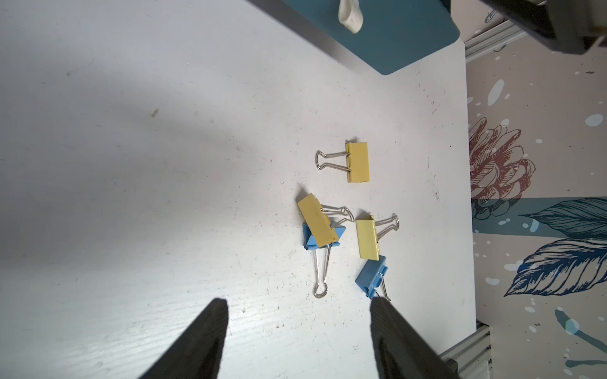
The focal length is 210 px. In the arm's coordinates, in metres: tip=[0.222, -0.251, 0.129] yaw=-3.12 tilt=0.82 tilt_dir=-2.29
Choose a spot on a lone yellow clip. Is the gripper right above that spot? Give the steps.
Lone yellow clip: pixel (357, 162)
Where the gripper would land: (221, 257)
Offset right in the picture ≈ 0.171 m
Offset up in the picture ≈ 0.098 m
Picture right, in the arm's axes = (cos(yaw), sin(yaw)) = (cos(-3.12), sin(-3.12)) = (-1.000, -0.022)
Picture up, in the arm's axes = (-sin(yaw), cos(yaw)) = (0.022, -1.000)
Move = offset right * picture right + offset up * picture up = 0.171 * (-1.000, -0.022) + 0.098 * (0.022, -1.000) = (-0.169, -0.102) m
Goal = tip + move = (0.222, -0.251) + (-0.169, -0.102) = (0.053, -0.353) m
Length of the move = sqrt((-0.169)^2 + (-0.102)^2) = 0.197 m
Lined up (within 0.02 m)? 0.197 >= 0.02, so no
